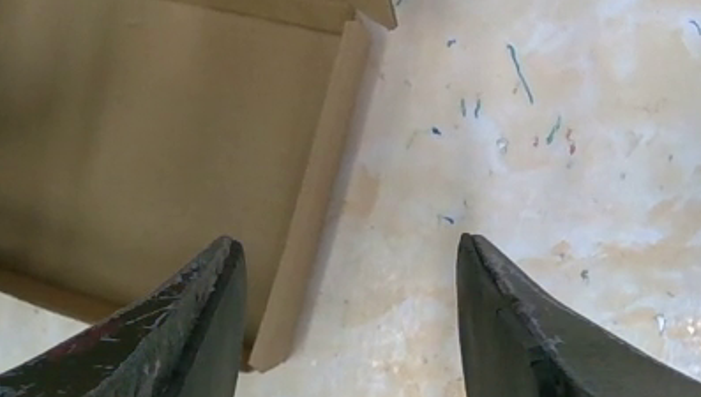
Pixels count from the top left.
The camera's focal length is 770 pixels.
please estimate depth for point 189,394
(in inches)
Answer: Estimated at 4 in.
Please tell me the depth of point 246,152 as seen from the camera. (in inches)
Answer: Approximately 12 in.
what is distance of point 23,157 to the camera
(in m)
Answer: Roughly 0.33 m from the viewpoint.
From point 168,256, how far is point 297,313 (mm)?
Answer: roughly 59 mm
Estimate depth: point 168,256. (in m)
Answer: Somewhere near 0.31 m.
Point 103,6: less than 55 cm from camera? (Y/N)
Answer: Y.
